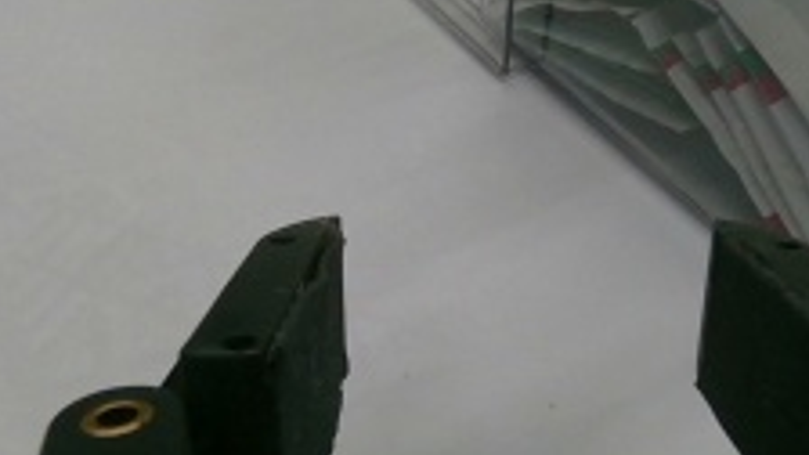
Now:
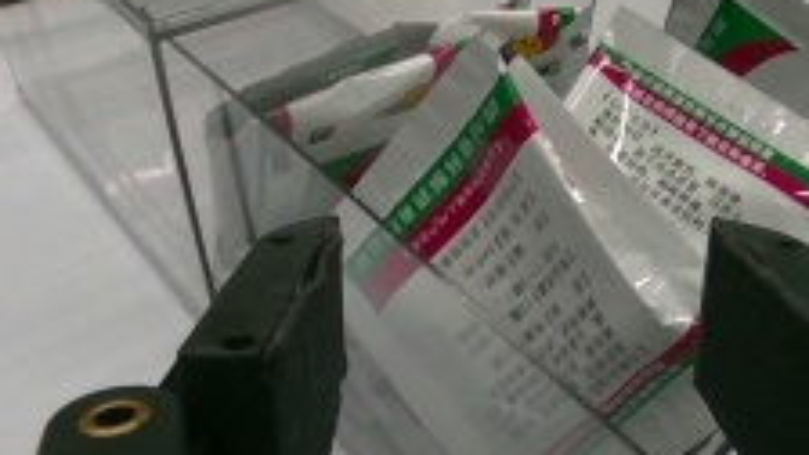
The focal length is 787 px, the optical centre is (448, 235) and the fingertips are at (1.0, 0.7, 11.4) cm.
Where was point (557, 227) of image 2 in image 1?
out of view
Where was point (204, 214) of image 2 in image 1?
out of view
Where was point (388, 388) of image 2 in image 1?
[751, 63]
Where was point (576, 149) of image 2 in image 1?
out of view
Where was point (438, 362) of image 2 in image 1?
out of view
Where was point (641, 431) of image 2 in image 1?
out of view
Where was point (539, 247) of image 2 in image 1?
out of view
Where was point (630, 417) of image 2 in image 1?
out of view
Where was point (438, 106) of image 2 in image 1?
out of view
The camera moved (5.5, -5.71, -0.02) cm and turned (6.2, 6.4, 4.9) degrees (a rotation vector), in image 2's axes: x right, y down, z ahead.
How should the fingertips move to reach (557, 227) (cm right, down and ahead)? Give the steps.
Match in image 1: out of view, so can't triangulate
Depth by eye ≈ 13.5 cm
Right of the camera = (x - centre x) * depth / focal length = (557 - 448) * 13.5 / 787 = 1.9 cm
Down from the camera = (y - centre y) * depth / focal length = (227 - 235) * 13.5 / 787 = -0.1 cm
Offset = (right, down, depth) - fingertips = (1.9, -0.1, 13.5) - (1.0, 0.7, 11.4) = (0.9, -0.8, 2.1) cm
Between the fingers? no
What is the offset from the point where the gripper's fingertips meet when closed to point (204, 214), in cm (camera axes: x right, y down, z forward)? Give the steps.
Match in image 1: out of view, so can't triangulate
Depth by eye ≈ 20.5 cm
Right of the camera = (x - centre x) * depth / focal length = (204 - 448) * 20.5 / 787 = -6.4 cm
Down from the camera = (y - centre y) * depth / focal length = (214 - 235) * 20.5 / 787 = -0.5 cm
Offset = (right, down, depth) - fingertips = (-6.4, -0.5, 20.5) - (1.0, 0.7, 11.4) = (-7.4, -1.2, 9.1) cm
Between the fingers? no
